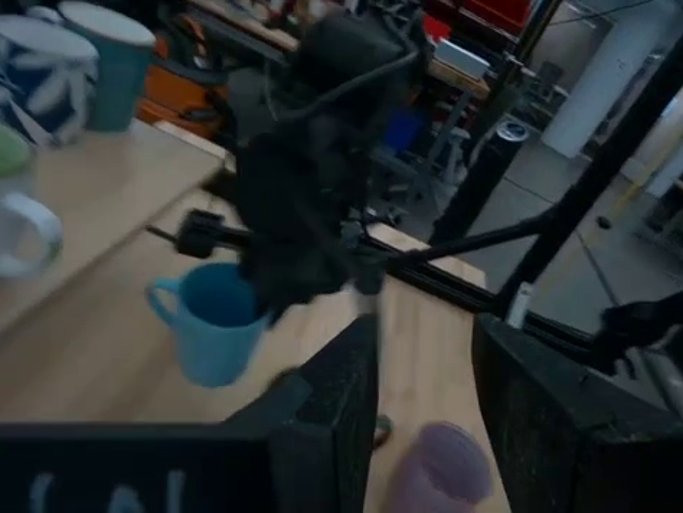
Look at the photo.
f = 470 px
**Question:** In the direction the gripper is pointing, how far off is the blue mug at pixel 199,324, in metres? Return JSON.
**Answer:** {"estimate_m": 0.255}

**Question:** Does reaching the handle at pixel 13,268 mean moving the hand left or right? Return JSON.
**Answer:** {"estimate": "left"}

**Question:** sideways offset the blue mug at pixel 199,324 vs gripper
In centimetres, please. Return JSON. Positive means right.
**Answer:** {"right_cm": -17.2}

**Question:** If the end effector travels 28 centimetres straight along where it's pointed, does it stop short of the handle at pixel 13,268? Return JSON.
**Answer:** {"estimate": false}

